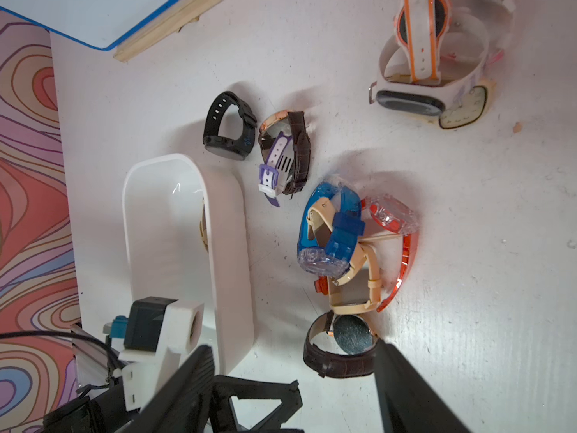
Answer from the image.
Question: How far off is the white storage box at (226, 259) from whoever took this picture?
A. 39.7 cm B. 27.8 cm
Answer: B

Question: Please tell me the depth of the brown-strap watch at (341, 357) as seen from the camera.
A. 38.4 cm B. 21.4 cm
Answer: B

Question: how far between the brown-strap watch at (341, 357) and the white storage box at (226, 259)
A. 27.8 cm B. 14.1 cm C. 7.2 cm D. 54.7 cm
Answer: B

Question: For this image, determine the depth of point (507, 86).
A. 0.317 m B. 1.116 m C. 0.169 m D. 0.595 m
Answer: C

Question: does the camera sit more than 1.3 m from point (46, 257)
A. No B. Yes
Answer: A

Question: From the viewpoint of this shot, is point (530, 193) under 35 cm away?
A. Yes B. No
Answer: A

